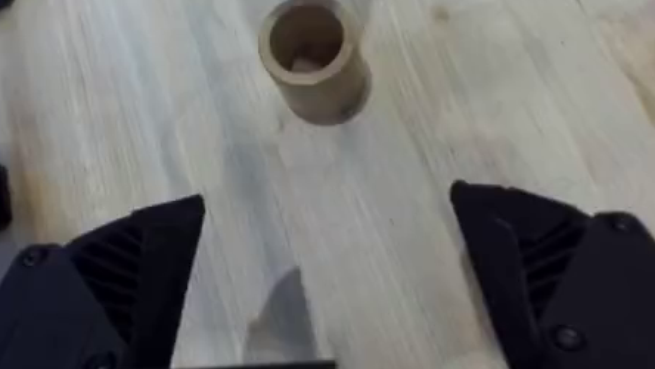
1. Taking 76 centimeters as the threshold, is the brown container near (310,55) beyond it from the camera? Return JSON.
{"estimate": false}
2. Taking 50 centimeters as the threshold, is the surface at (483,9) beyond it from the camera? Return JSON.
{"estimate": false}
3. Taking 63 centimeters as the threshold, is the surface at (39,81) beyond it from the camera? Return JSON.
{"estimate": false}
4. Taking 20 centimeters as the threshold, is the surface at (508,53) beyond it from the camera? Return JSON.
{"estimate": true}
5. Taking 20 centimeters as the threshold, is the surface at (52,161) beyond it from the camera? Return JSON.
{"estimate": true}
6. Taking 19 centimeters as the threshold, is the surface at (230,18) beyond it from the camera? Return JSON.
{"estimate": true}
